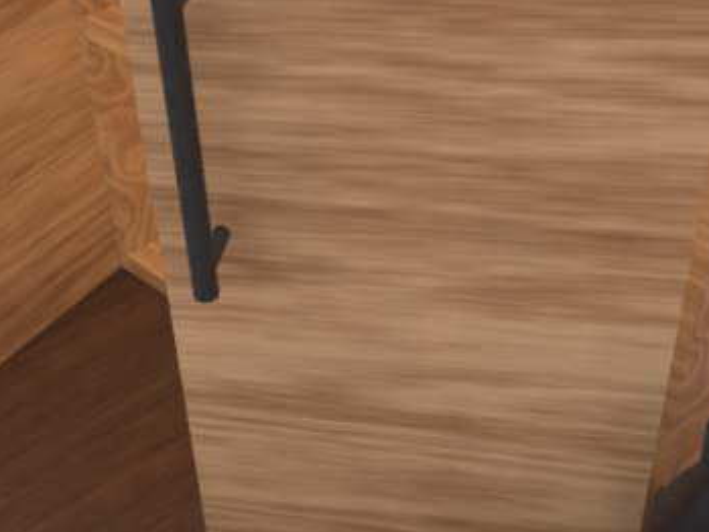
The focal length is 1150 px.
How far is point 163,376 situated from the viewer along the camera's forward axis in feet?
2.525

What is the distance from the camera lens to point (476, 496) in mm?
563

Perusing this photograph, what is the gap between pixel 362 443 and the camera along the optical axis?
0.553 meters

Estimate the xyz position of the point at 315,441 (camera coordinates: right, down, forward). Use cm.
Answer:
(-1.9, 8.5, 55.8)

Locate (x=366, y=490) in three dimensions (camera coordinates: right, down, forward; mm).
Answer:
(6, 112, 573)

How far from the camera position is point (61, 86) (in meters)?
0.750

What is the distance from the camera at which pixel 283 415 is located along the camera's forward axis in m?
0.550

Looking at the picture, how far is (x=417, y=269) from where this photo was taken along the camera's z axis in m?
0.484

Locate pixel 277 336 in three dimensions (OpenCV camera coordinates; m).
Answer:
(-0.035, 0.032, 0.520)

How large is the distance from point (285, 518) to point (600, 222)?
0.242 metres

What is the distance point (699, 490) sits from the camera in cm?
47.8

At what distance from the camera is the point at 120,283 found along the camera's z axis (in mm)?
853

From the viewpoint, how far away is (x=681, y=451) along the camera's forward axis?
0.553 m
